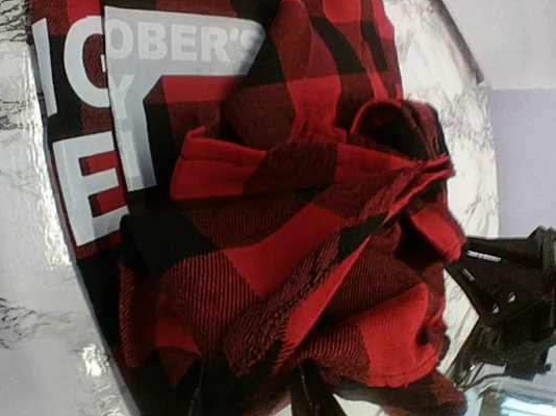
Is the red-and-black buffalo-check flannel shirt at [301, 236] at a distance of less than 2 centimeters from the tips of the gripper fingers?
Answer:
No
